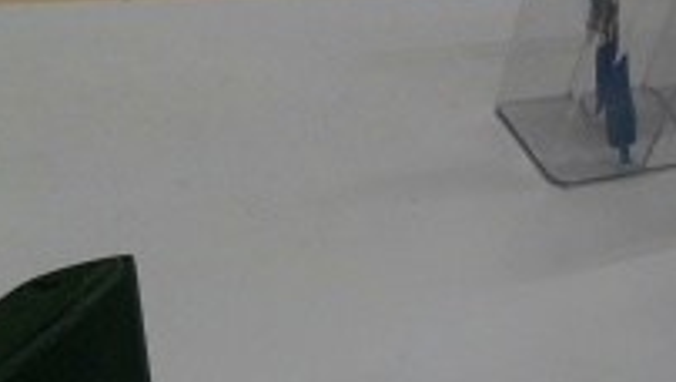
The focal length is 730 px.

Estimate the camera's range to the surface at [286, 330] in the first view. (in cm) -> 22.7 centimetres
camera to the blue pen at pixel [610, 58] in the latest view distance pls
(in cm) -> 25.2 centimetres
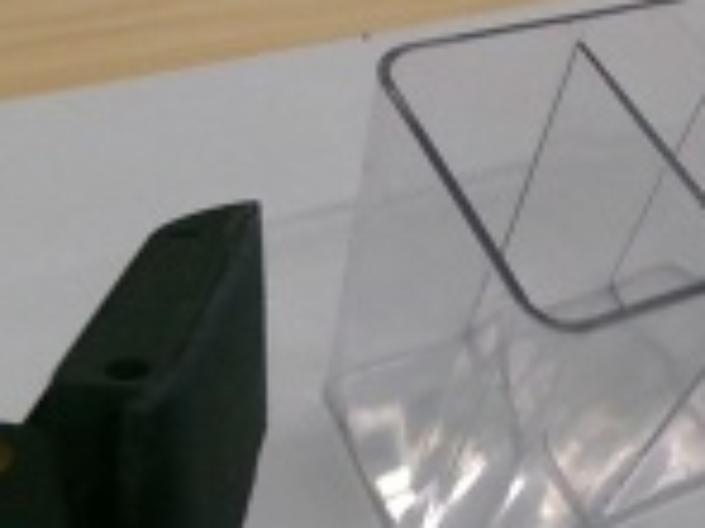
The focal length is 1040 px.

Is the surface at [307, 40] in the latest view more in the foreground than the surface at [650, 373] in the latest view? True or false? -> False
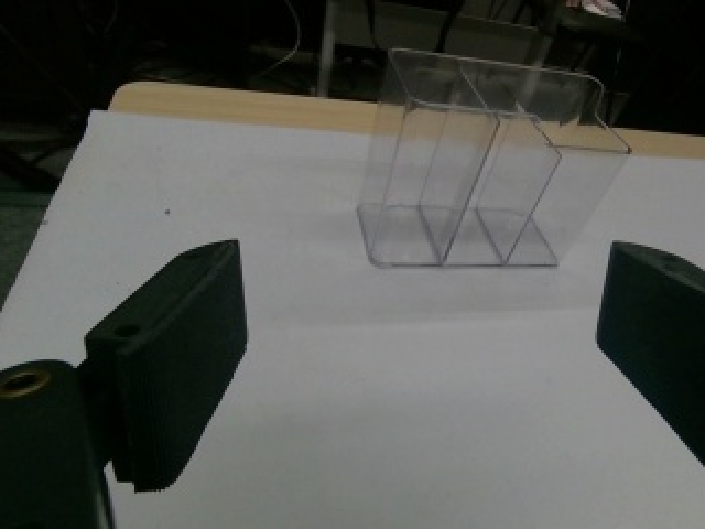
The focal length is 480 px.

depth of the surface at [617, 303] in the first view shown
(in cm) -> 24.2 centimetres
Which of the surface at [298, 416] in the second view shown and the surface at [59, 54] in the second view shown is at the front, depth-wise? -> The surface at [298, 416] in the second view shown
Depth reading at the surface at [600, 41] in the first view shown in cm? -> 24.7 centimetres
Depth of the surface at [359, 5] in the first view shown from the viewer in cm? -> 38.6 centimetres
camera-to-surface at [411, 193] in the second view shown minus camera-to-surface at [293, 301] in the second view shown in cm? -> -8.3 centimetres
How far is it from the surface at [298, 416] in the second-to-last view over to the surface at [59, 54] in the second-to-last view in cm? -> 16.2 centimetres
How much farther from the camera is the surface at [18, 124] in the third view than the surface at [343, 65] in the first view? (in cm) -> 101.2 centimetres
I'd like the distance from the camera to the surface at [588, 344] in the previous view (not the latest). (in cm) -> 16.1 centimetres
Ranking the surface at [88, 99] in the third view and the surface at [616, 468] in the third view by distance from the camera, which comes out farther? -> The surface at [88, 99] in the third view
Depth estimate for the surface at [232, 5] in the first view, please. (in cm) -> 37.4 centimetres
